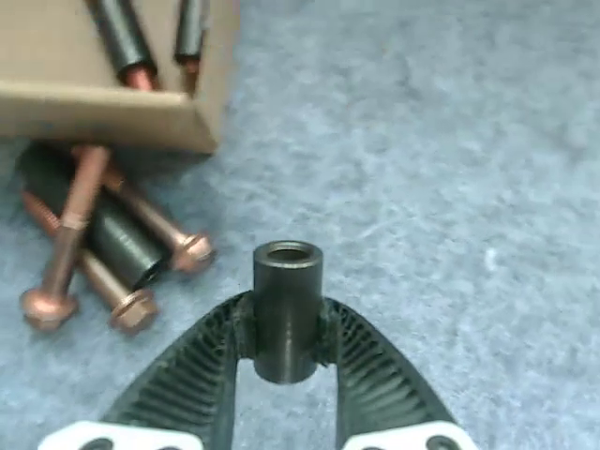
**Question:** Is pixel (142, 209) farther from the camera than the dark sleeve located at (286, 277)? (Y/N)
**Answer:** Y

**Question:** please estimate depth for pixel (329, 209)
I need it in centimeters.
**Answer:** 18.2

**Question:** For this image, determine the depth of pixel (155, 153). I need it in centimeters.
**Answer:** 18.3

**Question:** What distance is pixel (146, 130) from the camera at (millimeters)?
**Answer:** 158

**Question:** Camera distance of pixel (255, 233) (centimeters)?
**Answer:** 18.0

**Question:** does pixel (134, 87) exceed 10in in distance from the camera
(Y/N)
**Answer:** N

